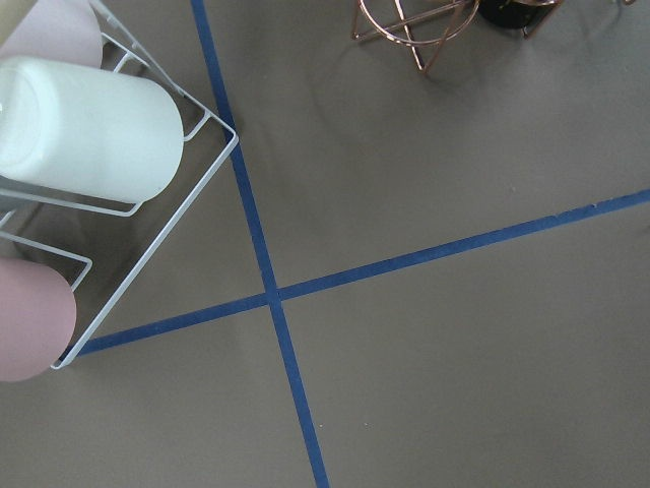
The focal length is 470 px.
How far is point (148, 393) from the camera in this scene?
372 millimetres

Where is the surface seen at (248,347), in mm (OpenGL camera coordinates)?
(-61, -79, -374)

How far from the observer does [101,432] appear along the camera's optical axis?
37.1 cm

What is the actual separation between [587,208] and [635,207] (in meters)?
0.039

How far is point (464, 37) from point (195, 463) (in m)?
0.401

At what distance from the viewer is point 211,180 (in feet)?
1.232

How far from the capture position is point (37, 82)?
21.7 cm

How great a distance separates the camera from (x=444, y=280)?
1.237 feet

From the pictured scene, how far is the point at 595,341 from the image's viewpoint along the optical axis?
37.8 centimetres

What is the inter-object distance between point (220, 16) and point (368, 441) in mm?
358

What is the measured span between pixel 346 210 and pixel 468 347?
14.6 centimetres

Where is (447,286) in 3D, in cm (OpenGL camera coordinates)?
(9.7, -3.1, -37.7)

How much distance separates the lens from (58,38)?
0.869 ft

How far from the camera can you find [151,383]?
37.2 centimetres

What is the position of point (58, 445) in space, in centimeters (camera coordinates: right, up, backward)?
(-21.0, -15.6, -37.0)

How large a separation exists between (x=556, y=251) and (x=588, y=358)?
0.089 m

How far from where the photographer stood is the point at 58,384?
1.216ft

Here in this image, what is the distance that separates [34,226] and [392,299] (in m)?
0.289
